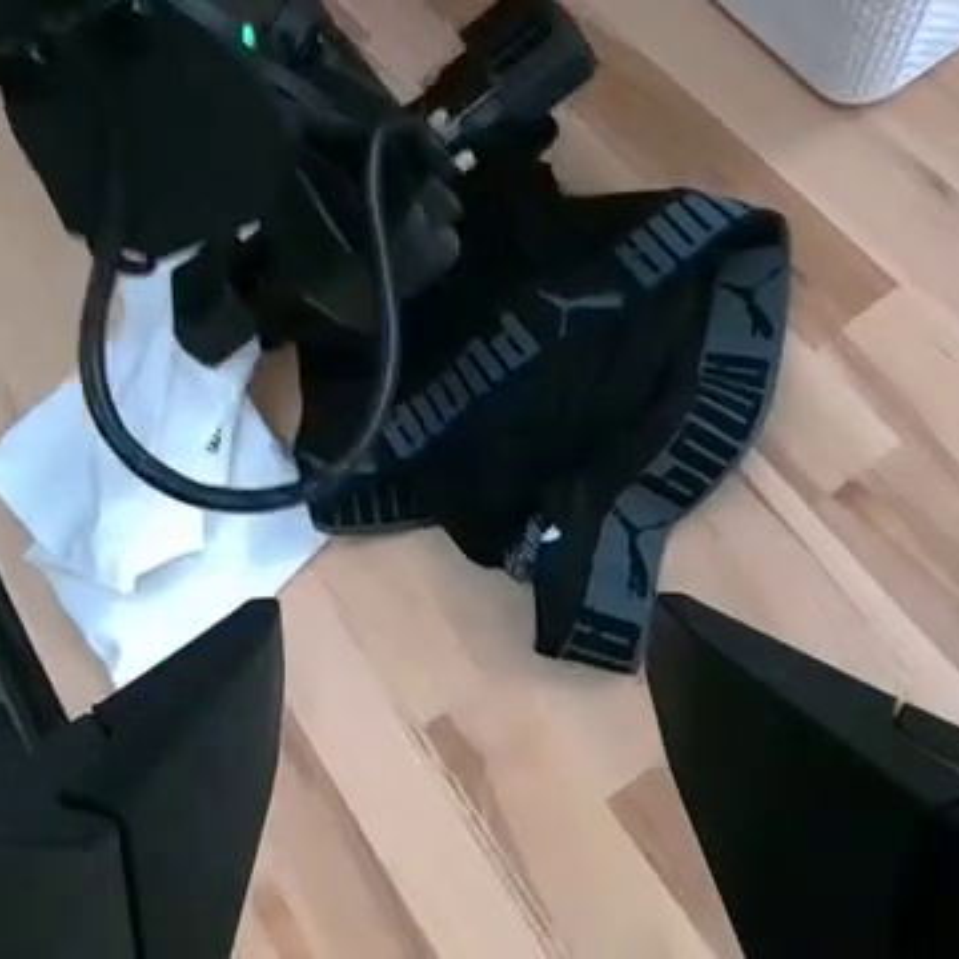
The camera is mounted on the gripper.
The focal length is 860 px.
[request] Am I, at my fingertips, closer than 140 millimetres to the white cloth located at (126, 507)? True or false?
[reply] False
[request] gripper pushed 360 millimetres where it points... still short of the garment located at (595, 374)? True or false?
[reply] False
[request] The garment located at (595, 374) — left of the gripper or not? True or false?
[reply] False
